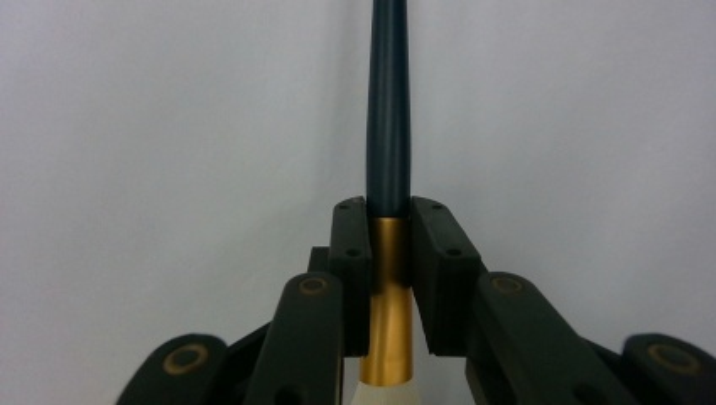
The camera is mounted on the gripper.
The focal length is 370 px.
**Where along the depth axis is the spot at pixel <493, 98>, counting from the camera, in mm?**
128 millimeters, roughly.

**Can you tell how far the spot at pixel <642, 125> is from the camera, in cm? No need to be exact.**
13 centimeters, roughly.

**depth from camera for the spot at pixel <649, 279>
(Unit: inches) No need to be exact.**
5 inches, roughly.

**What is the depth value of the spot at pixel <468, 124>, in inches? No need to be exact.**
About 5 inches from the camera.

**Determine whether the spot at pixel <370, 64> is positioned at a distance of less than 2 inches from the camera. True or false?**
False.

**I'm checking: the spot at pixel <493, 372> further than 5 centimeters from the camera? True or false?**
True.

